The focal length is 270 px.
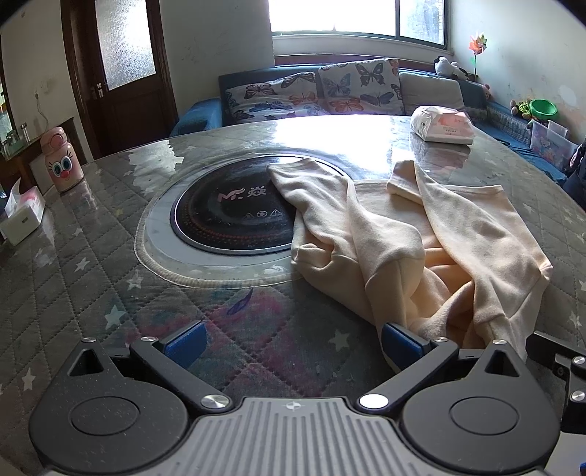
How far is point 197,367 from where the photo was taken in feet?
0.560

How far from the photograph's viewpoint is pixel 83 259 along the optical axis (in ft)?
0.870

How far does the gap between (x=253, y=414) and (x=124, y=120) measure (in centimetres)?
253.4

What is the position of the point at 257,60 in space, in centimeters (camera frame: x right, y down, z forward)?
(-26.9, -143.0, 157.6)

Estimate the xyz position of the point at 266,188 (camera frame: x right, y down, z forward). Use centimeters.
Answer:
(-3.7, -9.2, 34.7)

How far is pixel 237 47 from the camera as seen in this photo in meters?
1.488

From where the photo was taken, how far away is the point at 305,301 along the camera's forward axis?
0.208 m

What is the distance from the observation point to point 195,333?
122mm

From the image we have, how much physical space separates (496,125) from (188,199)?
2567 millimetres

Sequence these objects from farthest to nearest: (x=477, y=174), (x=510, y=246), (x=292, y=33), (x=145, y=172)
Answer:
(x=292, y=33) → (x=145, y=172) → (x=477, y=174) → (x=510, y=246)

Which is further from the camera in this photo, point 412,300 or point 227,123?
point 227,123

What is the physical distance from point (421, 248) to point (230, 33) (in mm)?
2088

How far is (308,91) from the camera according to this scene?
62.27 inches

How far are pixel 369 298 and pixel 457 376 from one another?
94 millimetres

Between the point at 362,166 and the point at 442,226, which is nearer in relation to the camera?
the point at 442,226

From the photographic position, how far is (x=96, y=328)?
0.193m

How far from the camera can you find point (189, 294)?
220mm

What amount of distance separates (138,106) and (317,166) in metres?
2.182

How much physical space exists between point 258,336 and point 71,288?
0.231 metres

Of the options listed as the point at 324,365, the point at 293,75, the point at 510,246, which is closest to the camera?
the point at 324,365

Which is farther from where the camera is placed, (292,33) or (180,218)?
(292,33)

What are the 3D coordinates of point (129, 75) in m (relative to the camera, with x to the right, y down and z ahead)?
(-1.416, -1.565, 1.615)

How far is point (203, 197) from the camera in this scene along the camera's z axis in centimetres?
34.3
